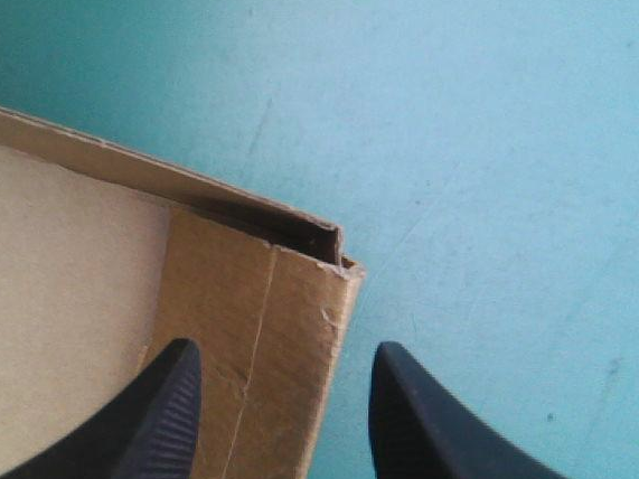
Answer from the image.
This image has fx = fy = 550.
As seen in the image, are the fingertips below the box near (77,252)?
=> Yes.
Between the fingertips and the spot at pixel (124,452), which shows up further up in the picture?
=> The fingertips.
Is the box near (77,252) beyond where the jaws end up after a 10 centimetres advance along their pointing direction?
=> Yes.
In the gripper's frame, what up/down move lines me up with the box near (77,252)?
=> 2.1 centimetres down.
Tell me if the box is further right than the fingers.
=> No.
